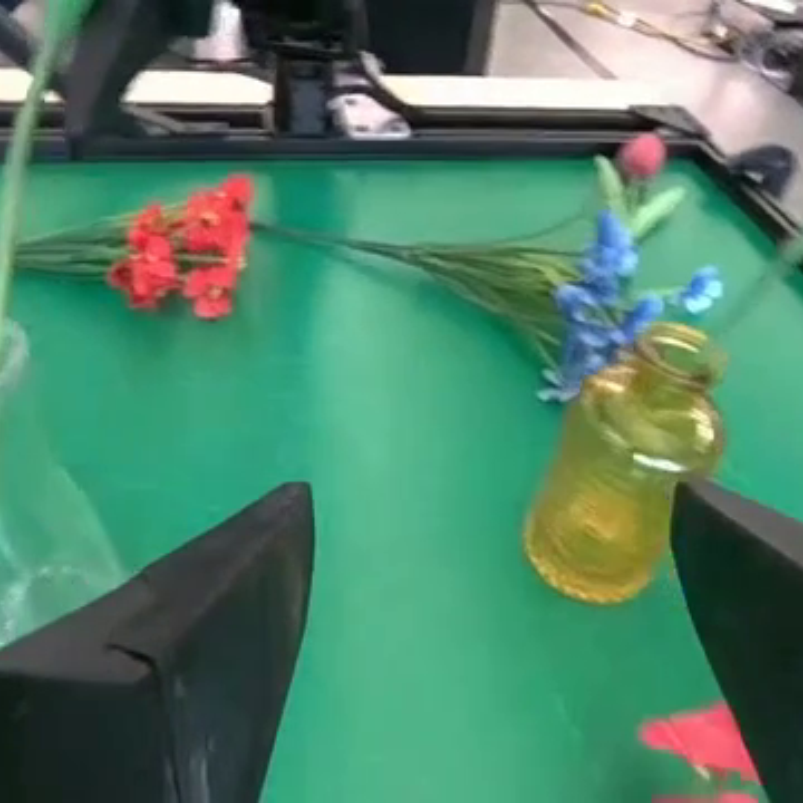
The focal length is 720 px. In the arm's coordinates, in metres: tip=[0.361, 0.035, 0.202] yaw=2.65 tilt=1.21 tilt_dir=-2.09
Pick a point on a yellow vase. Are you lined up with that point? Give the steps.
Yellow vase: at (621, 491)
Spot straight below the gripper: below the picture
Gap right in the picture ≈ 0.078 m
Gap up in the picture ≈ 0.115 m
Picture right, in the arm's axes = (cos(yaw), sin(yaw)) = (cos(2.65), sin(2.65)) = (-0.882, 0.472)
Picture up, in the arm's axes = (-sin(yaw), cos(yaw)) = (-0.472, -0.882)
Move = gap right · picture right + gap up · picture up = 0.078 · (-0.882, 0.472) + 0.115 · (-0.472, -0.882) = (-0.123, -0.065) m
Goal = tip + move = (0.361, 0.035) + (-0.123, -0.065) = (0.238, -0.030) m
Length of the move = √((-0.123)² + (-0.065)²) = 0.139 m
Lined up (within 0.02 m)? 0.139 ≥ 0.02, so no
